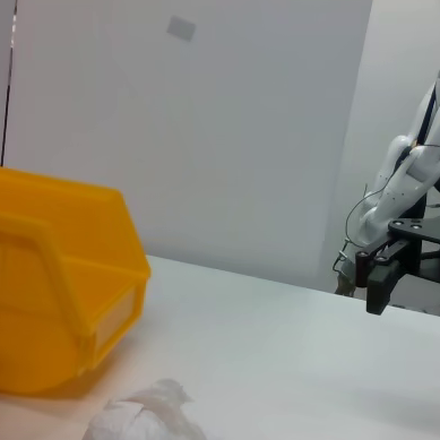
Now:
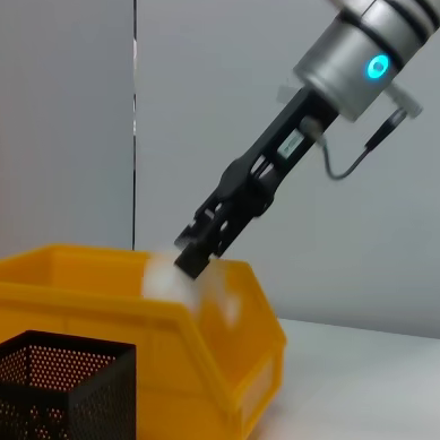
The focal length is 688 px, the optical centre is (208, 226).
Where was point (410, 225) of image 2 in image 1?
[283, 175]
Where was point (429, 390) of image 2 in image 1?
[281, 332]
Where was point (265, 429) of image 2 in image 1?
[118, 358]
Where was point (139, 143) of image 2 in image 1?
[17, 55]
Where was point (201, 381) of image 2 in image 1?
[56, 303]
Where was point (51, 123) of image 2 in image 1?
out of view
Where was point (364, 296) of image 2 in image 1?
[232, 240]
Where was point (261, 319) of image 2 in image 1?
[127, 249]
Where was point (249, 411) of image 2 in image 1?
[103, 337]
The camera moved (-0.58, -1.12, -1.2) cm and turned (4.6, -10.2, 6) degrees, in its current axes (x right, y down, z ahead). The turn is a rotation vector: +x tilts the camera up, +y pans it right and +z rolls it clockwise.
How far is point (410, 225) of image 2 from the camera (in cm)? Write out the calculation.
In image 1: (283, 175)
Lens distortion: small
Without the rotation = (283, 175) rotated by (-4.6, 10.2, -6) degrees = (407, 215)
Parallax in y = 215 − 225 = -10 px
Pixels from centre = 215 − 226 = -11 px
Depth = (focal length × move down − pixels from centre × move ahead) ÷ parallax = (688 × (-1.12) − (-11) × (-1.2)) ÷ (-10) = (-770.56 − 13.2) ÷ (-10) = -783.76 ÷ (-10) = 78.4 cm
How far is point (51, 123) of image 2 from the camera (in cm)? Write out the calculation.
In image 1: out of view, so can't triangulate
Depth by eye ≈ 70.4 cm
